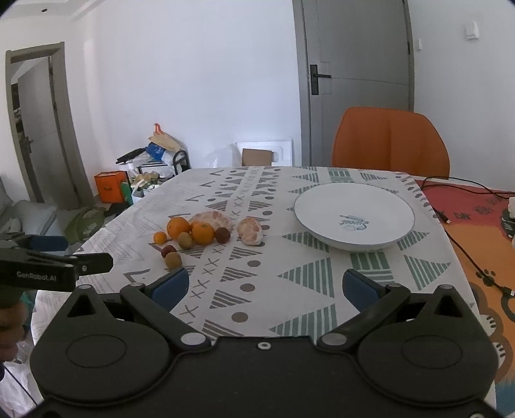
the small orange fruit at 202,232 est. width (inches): 1.5
